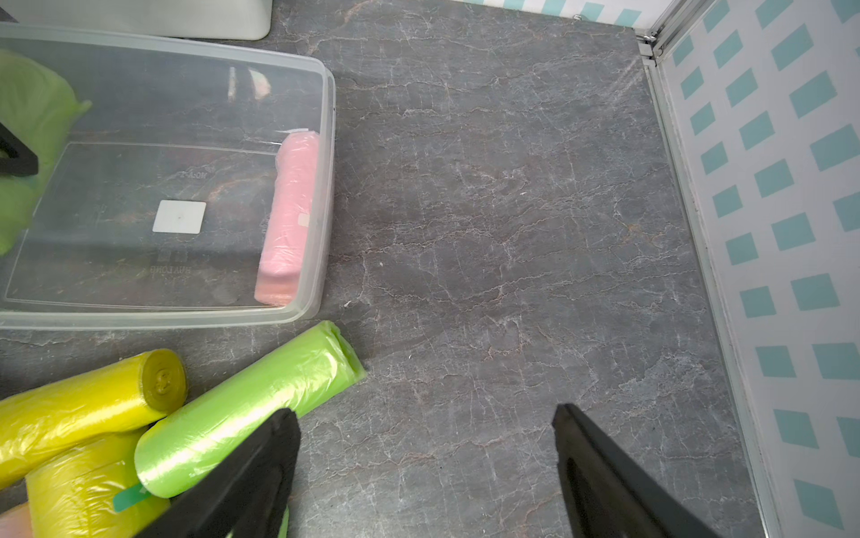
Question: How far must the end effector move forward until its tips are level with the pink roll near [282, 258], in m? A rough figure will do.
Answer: I'd say 0.15m.

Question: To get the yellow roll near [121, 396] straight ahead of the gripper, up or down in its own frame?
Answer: It's down in the gripper's frame.

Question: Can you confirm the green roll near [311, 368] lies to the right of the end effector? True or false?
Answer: false

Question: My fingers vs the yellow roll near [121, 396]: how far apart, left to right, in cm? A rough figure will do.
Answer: Looks like 20cm left.

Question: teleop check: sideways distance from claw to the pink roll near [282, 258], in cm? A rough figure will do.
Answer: 12cm left.

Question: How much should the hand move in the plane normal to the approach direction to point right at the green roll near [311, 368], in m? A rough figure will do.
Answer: It's 0.08m left and 0.08m down in the gripper's frame.

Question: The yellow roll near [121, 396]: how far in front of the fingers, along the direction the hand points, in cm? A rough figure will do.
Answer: 8cm or so.

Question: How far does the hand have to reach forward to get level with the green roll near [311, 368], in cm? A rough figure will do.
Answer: About 10cm.

